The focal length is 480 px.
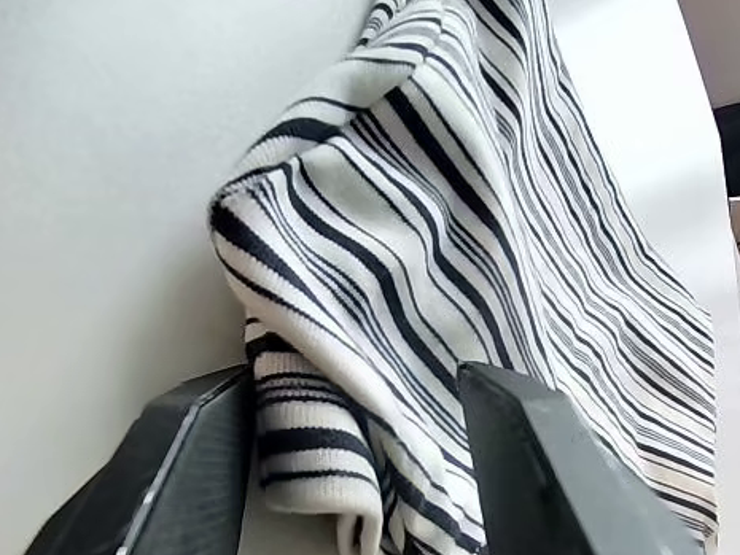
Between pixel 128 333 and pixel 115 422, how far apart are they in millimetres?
16

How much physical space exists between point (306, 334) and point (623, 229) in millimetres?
227

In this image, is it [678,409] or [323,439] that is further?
[678,409]

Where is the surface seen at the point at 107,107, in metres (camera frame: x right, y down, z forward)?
(-0.049, -0.031, 0.096)

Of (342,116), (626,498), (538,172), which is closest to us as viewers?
(626,498)

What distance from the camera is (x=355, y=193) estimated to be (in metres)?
0.105

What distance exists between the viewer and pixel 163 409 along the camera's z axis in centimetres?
6.8

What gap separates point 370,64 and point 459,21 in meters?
0.050

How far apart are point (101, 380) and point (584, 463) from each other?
76 millimetres

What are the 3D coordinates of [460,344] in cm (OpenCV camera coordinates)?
(2.4, 1.8, 12.6)

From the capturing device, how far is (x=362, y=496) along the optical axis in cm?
7.8

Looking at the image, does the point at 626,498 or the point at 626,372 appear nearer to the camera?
the point at 626,498

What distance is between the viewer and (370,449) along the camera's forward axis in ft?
0.282

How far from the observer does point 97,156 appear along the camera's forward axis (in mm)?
92

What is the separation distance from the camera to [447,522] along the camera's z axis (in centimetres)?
9.3

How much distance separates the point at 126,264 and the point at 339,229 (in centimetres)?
4.0

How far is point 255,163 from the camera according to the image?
91mm

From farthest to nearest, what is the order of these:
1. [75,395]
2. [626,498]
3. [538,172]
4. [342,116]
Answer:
[538,172] > [342,116] > [75,395] > [626,498]

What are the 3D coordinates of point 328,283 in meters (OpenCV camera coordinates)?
(-0.008, 0.001, 0.092)

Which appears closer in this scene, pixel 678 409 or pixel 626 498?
pixel 626 498

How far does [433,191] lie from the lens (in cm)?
12.1

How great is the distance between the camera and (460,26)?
0.477 ft

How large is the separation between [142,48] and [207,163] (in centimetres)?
2.4
